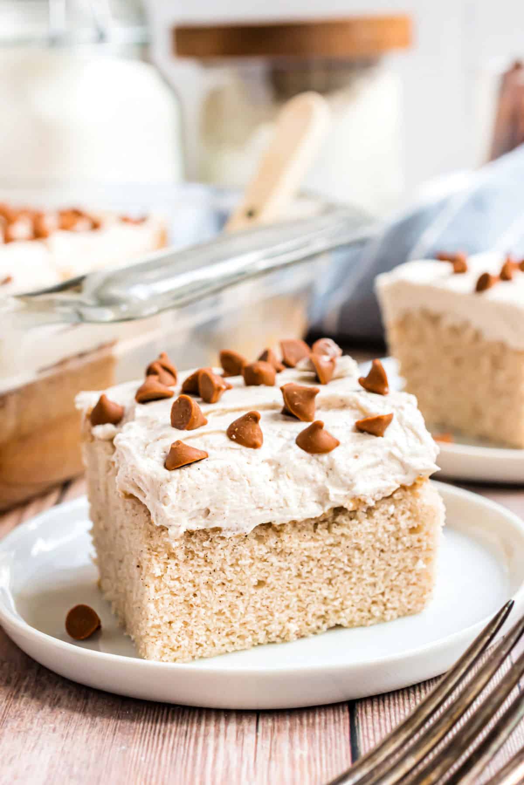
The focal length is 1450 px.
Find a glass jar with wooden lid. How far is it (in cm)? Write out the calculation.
Pixel: (282, 74)
Opposite edges: (178, 82), (400, 117)
Size in the image = √((400 − 178)² + (117 − 82)²) = 225 px
True size ≈ 9.9 cm
Depth = focal length × true size / size in the image = 1450 × 9.9 / 225 = 63.8 cm
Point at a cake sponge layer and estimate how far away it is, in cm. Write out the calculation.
Pixel: (260, 569)
Opposite edges: (100, 575), (433, 566)
Size in the image = √((433 − 100)² + (575 − 566)²) = 333 px
True size ≈ 8.0 cm
Depth = focal length × true size / size in the image = 1450 × 8.0 / 333 = 34.8 cm
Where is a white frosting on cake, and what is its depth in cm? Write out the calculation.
Pixel: (269, 466)
Opposite edges: (115, 460), (435, 447)
Size in the image = √((435 − 115)² + (460 − 447)²) = 320 px
True size ≈ 7.5 cm
Depth = focal length × true size / size in the image = 1450 × 7.5 / 320 = 34.0 cm
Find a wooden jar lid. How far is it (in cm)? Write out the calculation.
Pixel: (298, 39)
Opposite edges: (173, 41), (411, 34)
Size in the image = √((411 − 173)² + (41 − 34)²) = 238 px
True size ≈ 10.1 cm
Depth = focal length × true size / size in the image = 1450 × 10.1 / 238 = 61.5 cm
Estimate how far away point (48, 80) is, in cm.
57.6
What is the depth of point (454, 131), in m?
0.765
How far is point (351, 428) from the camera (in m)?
0.347
